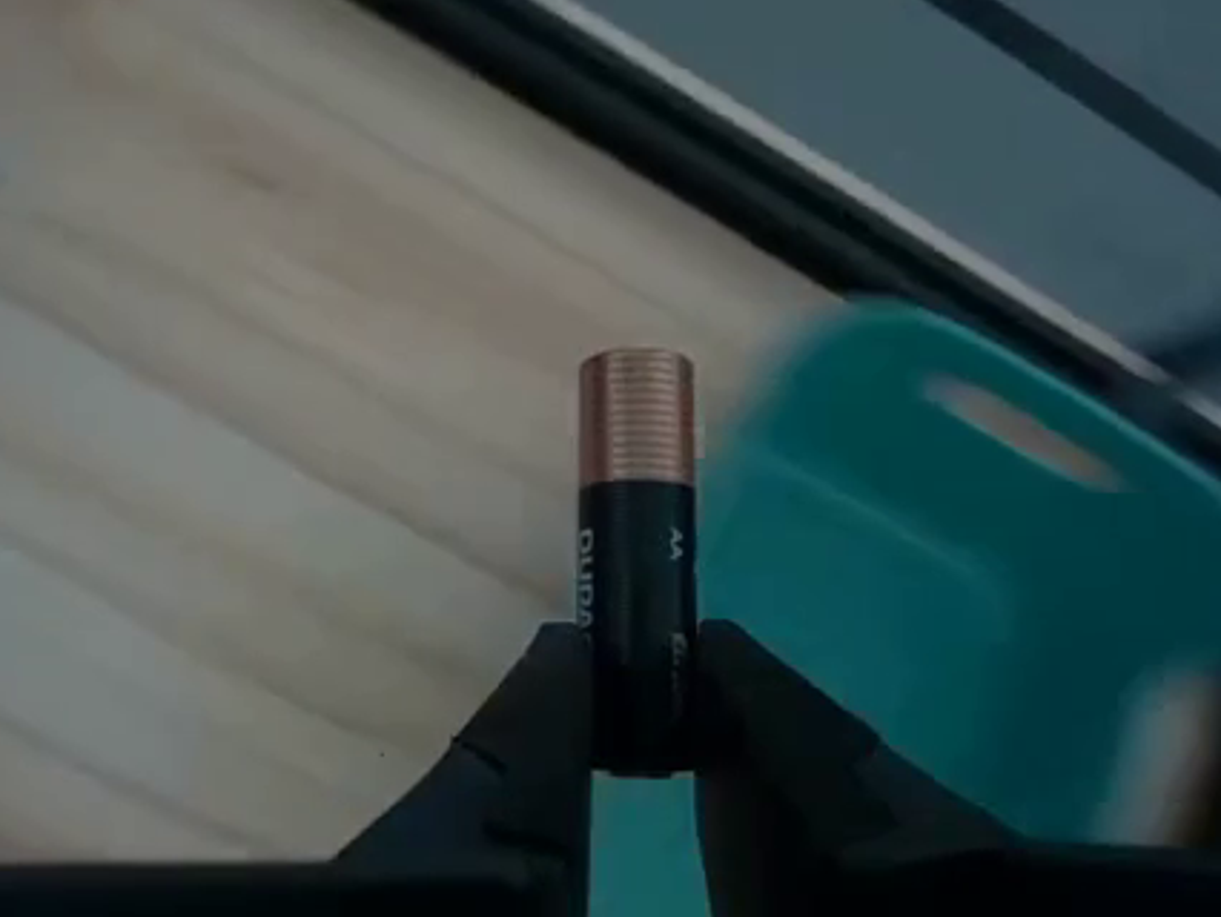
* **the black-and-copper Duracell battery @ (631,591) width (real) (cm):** 1.3
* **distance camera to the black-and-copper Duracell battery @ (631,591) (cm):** 10.1
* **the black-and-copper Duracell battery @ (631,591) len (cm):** 4.8
